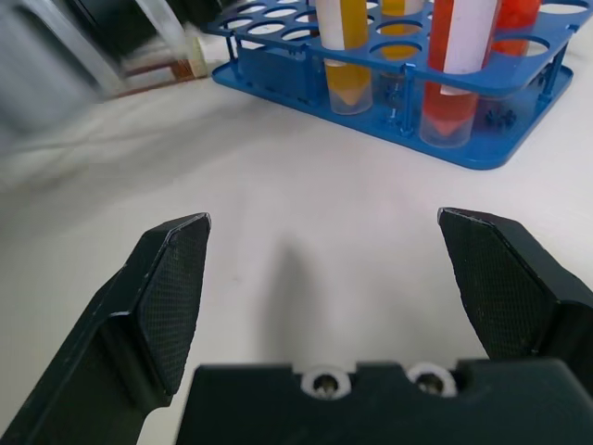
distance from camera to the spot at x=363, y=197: 18.0 centimetres.
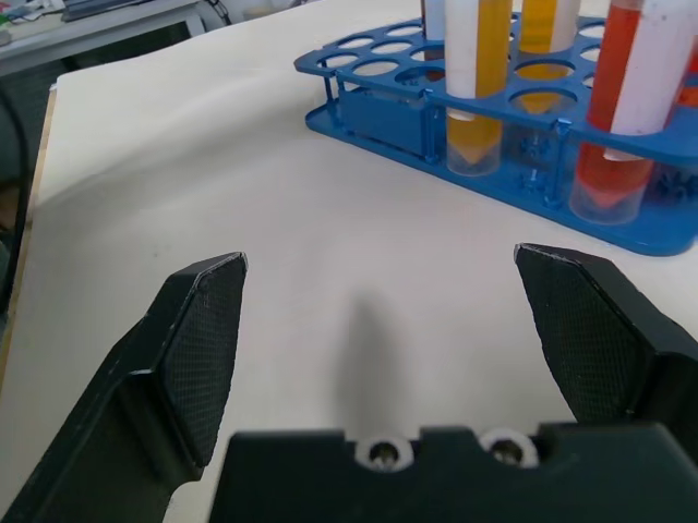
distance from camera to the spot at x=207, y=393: 7.5 centimetres.
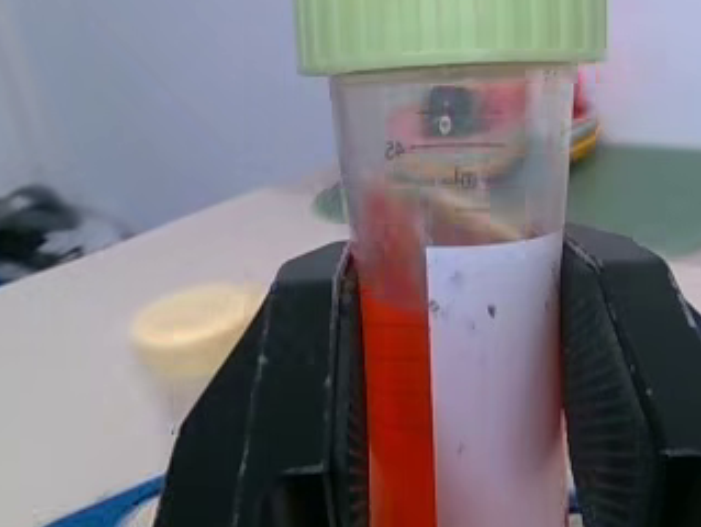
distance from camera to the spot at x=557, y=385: 9.3 centimetres.
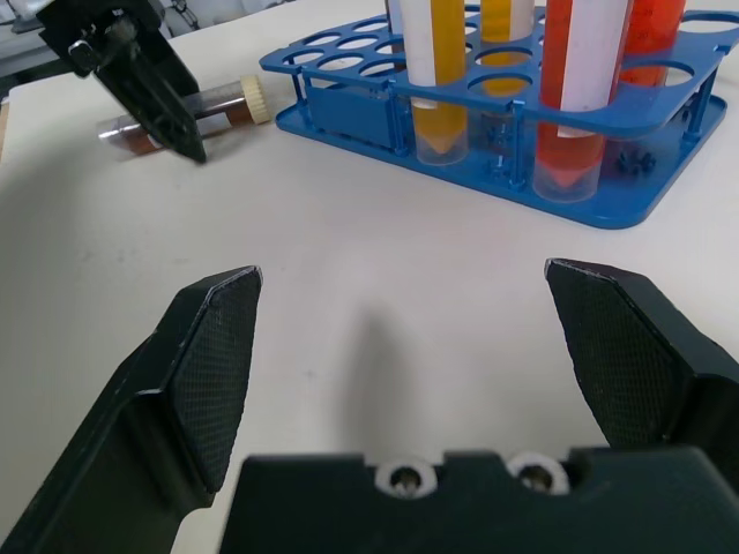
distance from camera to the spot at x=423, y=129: 22.6 centimetres.
